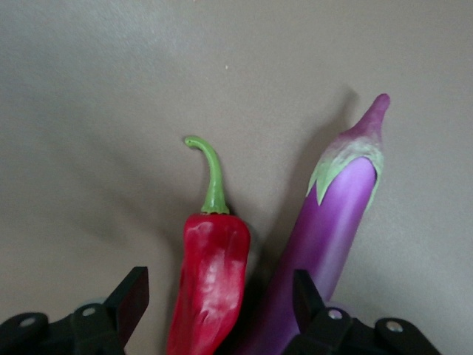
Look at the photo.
how far should the hand go to the side and up or down to be in front of the long purple eggplant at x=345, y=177 67 millimeters right, then 65 millimeters up
What's the left-right, up-down, front-back correction to get the jaws on the red chili pepper? 2 millimeters left, then 34 millimeters up, then 11 millimeters back
